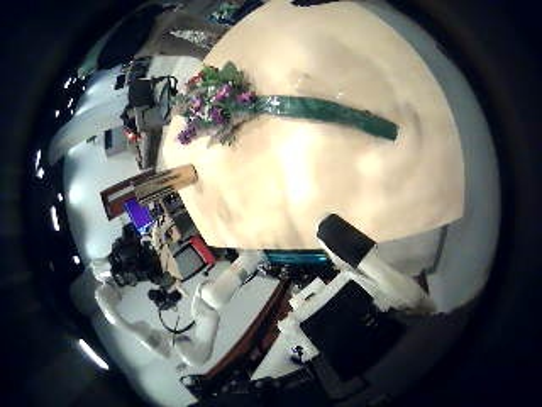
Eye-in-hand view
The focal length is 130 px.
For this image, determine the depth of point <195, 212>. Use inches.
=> 28.7 in.
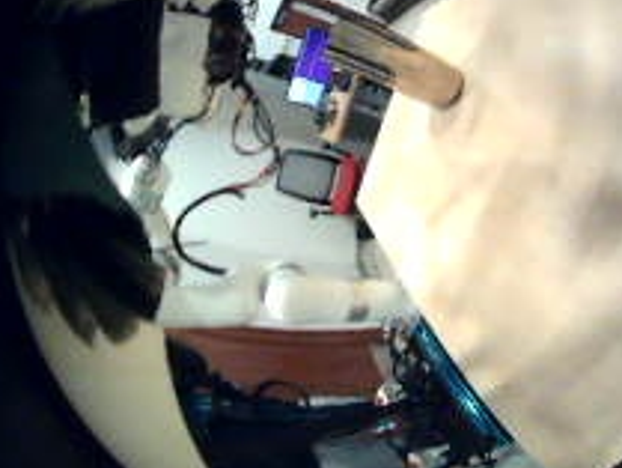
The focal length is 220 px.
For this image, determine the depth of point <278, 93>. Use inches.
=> 92.0 in.
